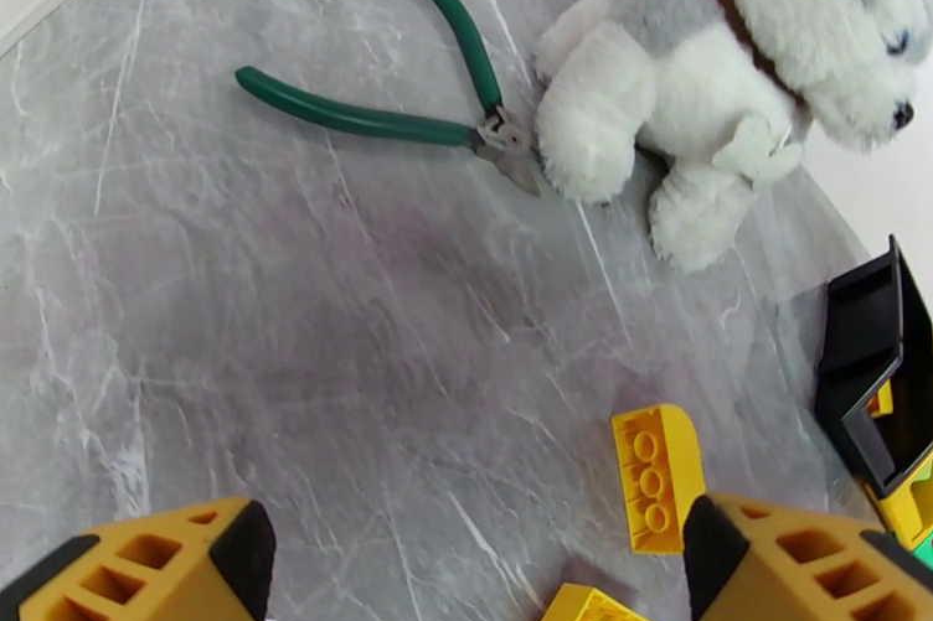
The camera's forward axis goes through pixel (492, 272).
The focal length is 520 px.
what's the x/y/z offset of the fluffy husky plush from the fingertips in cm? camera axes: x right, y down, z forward 9.2, -13.6, 9.8
